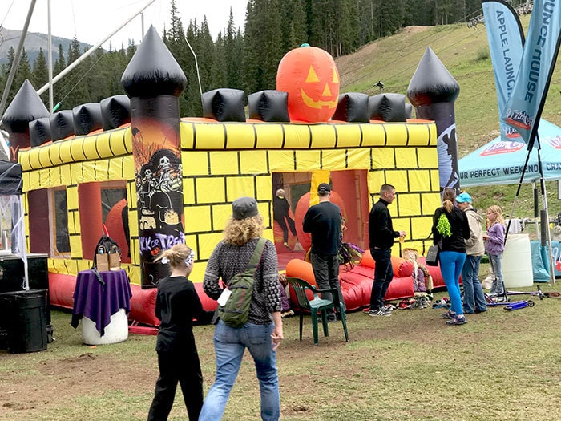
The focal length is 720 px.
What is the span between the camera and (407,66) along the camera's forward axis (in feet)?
193

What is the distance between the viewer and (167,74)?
8.65 m

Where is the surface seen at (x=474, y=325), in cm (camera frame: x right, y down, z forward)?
(209, 124, 775)

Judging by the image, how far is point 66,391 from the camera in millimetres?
5875

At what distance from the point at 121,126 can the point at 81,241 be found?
7.27 ft

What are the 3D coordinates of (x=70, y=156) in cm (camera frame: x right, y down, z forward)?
(-309, -79, 1058)

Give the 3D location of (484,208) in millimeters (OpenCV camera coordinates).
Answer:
(7556, -59, 26641)

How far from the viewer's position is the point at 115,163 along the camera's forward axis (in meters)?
9.61

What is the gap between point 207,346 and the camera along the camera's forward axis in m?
7.53

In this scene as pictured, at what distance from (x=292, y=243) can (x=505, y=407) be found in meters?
9.43

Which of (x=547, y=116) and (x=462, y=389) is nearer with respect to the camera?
(x=462, y=389)

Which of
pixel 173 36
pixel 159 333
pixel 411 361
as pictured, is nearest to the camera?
pixel 159 333

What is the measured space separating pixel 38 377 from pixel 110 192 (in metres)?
8.53

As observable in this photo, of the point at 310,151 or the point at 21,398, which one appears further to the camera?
the point at 310,151

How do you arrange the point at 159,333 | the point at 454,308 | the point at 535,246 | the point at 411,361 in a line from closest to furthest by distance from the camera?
the point at 159,333 < the point at 411,361 < the point at 454,308 < the point at 535,246

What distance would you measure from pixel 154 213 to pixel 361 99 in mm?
3548

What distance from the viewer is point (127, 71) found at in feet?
28.6

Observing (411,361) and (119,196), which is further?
(119,196)

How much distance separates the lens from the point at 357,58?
7050 centimetres

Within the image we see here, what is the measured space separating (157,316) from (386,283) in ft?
16.1

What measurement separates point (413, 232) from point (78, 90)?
2488 inches

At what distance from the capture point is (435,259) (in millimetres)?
7910

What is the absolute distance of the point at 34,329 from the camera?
7.75 m
